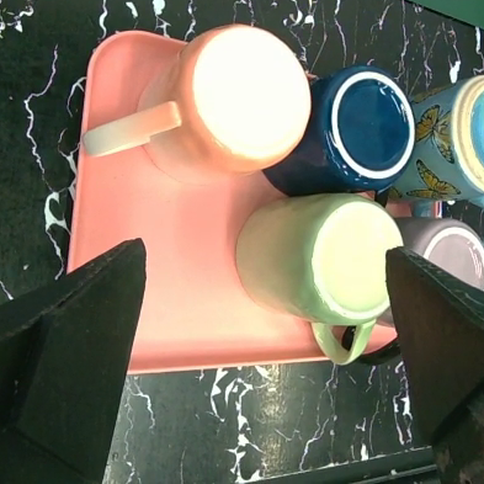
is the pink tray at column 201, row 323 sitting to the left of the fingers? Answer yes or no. yes
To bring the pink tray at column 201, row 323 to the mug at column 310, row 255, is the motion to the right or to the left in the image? right
